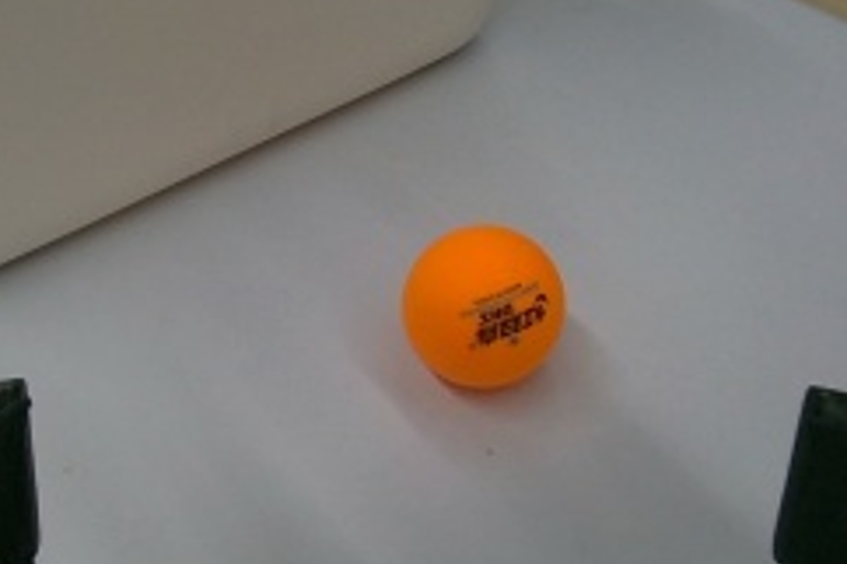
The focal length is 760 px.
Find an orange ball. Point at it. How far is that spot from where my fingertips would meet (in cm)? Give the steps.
Where the fingertips would meet: pixel (388, 391), depth ≈ 11.2 cm
Orange ball: pixel (484, 292), depth ≈ 17.4 cm
Ahead = object depth - fingertip depth = 17.4 - 11.2 = 6.2 cm
Right of the fingertips ≈ 2.7 cm
Down from the fingertips ≈ -1.9 cm
Total distance = √(ahead² + right² + down²) = √(6.2² + 2.7² + (-1.9)²) = 7.0 cm
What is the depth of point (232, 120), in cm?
23.7
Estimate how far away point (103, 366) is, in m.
0.210
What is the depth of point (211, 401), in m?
0.202
